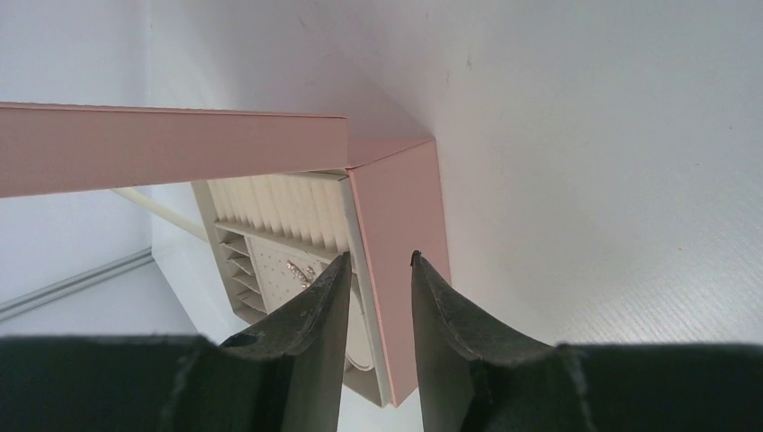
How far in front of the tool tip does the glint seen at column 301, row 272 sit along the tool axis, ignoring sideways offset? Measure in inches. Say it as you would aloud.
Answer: Three inches.
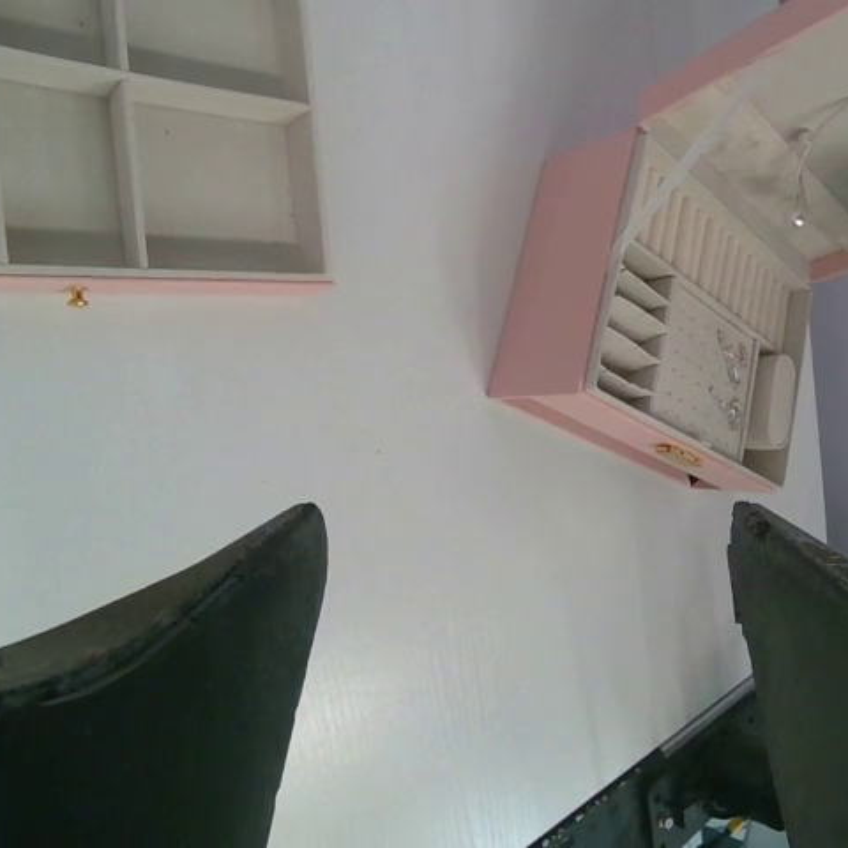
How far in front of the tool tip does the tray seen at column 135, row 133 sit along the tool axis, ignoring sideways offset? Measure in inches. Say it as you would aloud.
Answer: Nine inches.
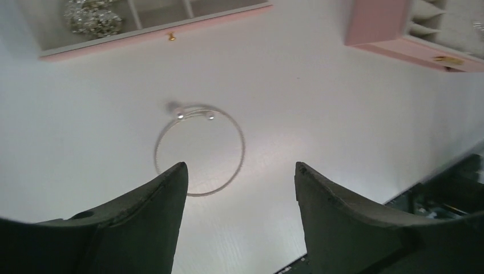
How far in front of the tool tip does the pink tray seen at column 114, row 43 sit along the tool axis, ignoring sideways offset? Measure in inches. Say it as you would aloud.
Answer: Five inches.
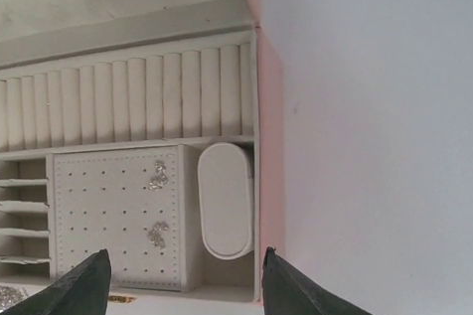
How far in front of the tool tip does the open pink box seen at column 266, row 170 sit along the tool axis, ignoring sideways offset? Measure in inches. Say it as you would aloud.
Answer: Four inches.
